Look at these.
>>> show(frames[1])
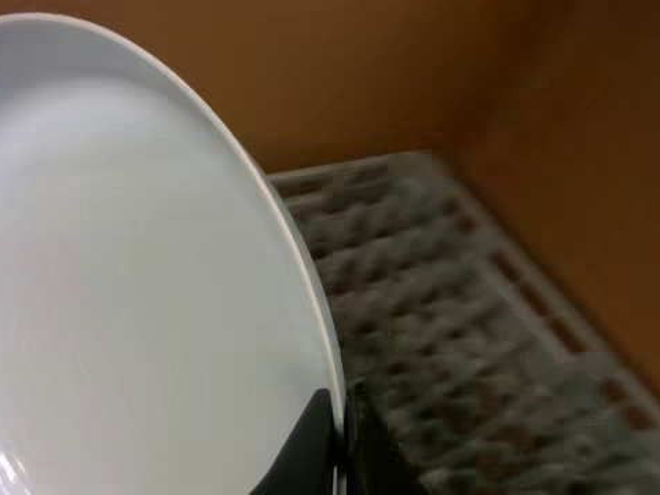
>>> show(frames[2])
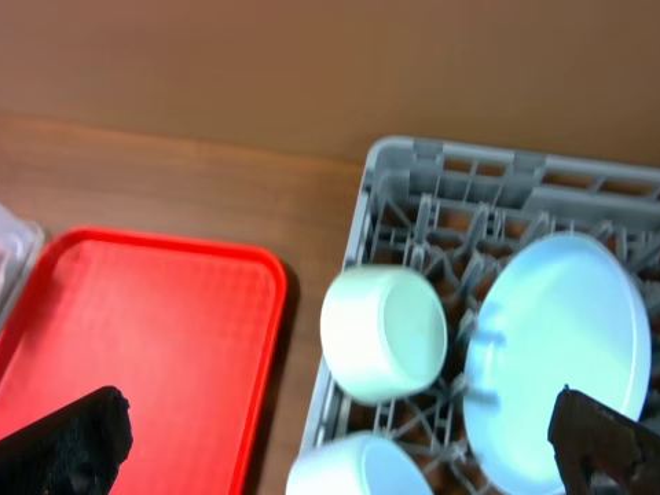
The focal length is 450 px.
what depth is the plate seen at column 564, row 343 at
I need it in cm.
32.2

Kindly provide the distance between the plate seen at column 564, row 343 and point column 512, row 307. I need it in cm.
6.9

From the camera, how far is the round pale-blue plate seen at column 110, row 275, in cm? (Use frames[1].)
11.4

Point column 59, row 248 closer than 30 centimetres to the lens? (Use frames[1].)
Yes.

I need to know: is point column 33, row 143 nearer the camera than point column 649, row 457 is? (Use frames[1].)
Yes.

